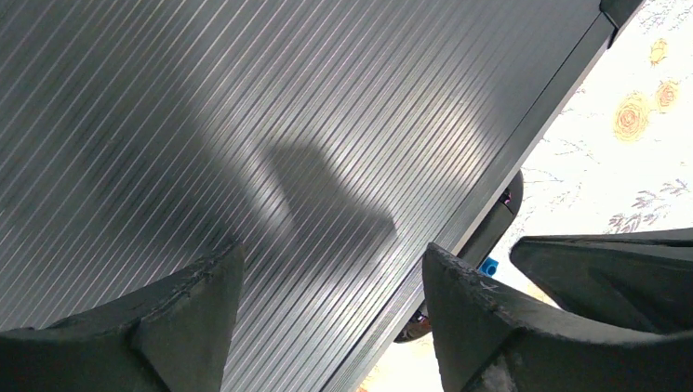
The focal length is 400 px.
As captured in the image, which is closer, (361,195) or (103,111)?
(103,111)

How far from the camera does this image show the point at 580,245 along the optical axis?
0.175 meters

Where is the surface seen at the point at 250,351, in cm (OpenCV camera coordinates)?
(-3.8, 6.2, 15.8)

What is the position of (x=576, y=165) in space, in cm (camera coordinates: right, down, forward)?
(18.3, -2.4, 32.1)

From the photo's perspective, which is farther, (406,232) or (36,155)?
(406,232)

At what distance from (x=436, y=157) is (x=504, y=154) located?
34mm

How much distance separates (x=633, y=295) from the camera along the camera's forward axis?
6.52 inches

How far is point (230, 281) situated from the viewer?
12.7 cm

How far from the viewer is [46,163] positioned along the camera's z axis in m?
0.124

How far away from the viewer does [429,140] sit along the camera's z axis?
166mm

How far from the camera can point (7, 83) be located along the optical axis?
117mm

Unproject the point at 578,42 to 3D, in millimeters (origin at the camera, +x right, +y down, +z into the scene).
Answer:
(103, -69, 180)

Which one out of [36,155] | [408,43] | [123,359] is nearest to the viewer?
[123,359]

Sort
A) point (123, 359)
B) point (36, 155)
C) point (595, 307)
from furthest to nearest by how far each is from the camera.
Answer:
point (595, 307), point (36, 155), point (123, 359)

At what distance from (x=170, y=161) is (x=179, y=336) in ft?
0.226

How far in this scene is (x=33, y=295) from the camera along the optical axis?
0.129 meters

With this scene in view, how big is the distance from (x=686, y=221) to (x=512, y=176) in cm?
30.9

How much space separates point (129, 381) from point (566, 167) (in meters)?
0.333

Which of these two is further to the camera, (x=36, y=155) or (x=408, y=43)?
(x=408, y=43)

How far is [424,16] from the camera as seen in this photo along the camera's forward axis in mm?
155

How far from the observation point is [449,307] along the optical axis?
0.112 m

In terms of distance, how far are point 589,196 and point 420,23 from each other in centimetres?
25.5

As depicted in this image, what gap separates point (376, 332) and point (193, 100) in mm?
119
